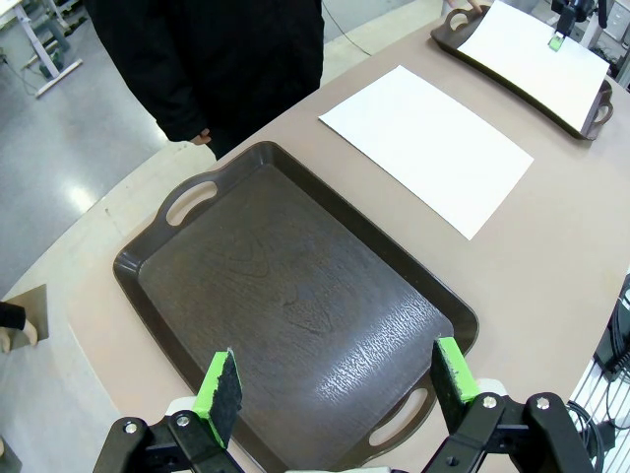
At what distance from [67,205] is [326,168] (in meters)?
1.758

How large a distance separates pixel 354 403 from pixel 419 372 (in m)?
0.077

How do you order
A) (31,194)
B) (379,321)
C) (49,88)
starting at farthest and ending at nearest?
(49,88) > (31,194) > (379,321)

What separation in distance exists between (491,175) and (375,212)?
7.50 inches

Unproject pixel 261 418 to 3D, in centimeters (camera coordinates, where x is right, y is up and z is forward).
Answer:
(-6.4, -17.3, 34.5)

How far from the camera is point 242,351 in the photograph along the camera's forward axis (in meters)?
0.375

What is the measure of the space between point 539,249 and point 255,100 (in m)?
0.590

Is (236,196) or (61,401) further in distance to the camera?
(61,401)

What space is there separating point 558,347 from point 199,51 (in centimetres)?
70.4

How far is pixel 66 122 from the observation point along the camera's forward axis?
6.011 ft

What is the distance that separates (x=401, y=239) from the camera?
0.432 m

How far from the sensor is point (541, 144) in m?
0.498

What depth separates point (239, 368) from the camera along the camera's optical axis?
368mm

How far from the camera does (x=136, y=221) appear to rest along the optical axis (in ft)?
4.942

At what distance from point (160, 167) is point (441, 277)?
1.605 metres

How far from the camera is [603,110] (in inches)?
20.58

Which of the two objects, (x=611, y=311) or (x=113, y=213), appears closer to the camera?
(x=611, y=311)

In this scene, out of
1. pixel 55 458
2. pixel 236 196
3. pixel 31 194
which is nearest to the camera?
pixel 236 196

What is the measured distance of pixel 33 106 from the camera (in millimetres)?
1958

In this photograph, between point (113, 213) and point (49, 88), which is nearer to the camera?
point (113, 213)

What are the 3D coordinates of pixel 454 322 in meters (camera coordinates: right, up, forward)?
(0.149, -0.076, 0.376)

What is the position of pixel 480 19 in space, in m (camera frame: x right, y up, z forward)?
(0.370, 0.547, 0.640)

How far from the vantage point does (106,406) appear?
1.191 m
